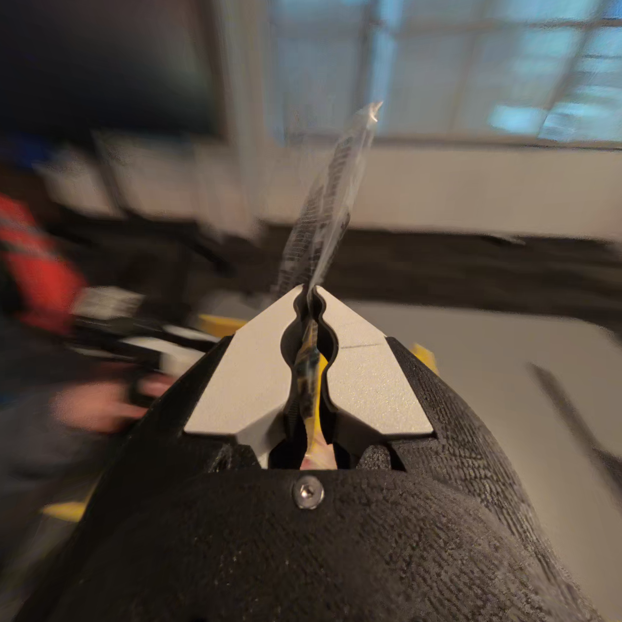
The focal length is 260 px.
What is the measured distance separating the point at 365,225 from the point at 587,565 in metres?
2.647

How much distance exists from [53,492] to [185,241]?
1.273 meters

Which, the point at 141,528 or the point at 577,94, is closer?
the point at 141,528

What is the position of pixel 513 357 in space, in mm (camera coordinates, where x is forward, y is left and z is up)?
(431, -335, -76)

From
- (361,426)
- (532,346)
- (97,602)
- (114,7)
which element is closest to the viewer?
(97,602)

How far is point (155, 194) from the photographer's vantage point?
104.48 inches

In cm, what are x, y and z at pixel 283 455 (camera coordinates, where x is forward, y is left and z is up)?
(25.2, 2.6, -14.0)

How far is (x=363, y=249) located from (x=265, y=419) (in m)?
2.335

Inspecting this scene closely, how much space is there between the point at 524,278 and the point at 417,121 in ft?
4.984

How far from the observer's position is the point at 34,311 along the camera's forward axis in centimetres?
91.7

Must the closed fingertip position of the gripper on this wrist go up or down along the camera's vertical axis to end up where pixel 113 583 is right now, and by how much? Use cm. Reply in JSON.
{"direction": "down", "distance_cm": 5.5}

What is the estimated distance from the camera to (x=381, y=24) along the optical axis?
1861 mm

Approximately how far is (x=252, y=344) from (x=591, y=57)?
10.514 ft

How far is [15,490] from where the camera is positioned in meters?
0.254

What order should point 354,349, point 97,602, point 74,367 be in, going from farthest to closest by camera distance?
point 74,367 → point 354,349 → point 97,602

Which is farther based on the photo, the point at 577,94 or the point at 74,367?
the point at 577,94

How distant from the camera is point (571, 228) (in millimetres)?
2428

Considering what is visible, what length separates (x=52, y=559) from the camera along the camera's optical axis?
0.233 metres

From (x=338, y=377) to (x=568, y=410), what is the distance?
1.499 ft

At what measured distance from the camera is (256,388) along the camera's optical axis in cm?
7.6

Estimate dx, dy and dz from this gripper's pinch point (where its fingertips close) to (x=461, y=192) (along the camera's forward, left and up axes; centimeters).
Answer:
(220.9, -136.0, 106.1)

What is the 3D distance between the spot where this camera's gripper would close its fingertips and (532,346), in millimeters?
488

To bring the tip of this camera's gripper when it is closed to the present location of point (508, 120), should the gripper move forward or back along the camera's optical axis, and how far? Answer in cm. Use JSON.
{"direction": "forward", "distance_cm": 193.7}

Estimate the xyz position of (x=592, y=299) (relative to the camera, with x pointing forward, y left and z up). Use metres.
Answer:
(1.772, -1.911, 0.080)

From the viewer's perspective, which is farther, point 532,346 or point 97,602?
point 532,346

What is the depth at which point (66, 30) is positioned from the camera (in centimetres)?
89.5

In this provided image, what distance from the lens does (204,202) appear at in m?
2.274
